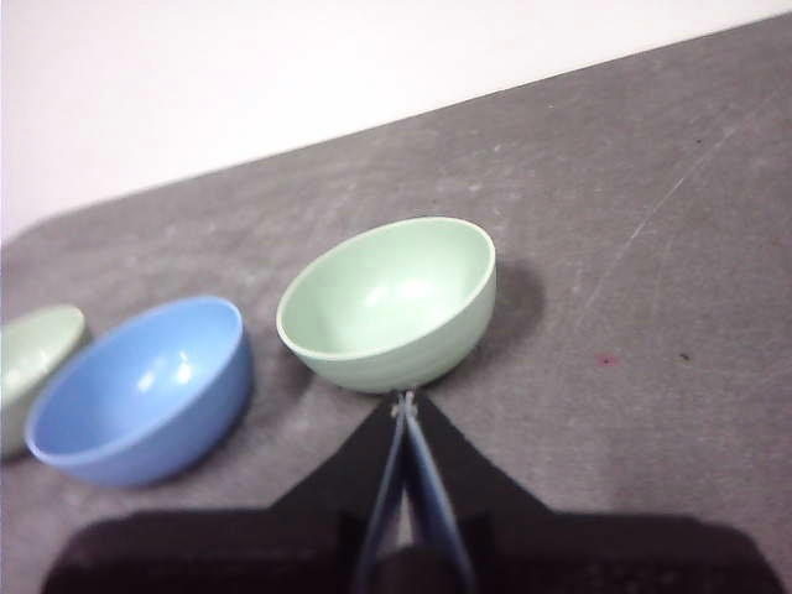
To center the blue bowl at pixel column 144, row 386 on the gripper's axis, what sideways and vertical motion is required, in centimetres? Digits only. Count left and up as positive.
[18.4, -13.1]
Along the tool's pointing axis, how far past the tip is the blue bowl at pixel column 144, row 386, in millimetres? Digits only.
230
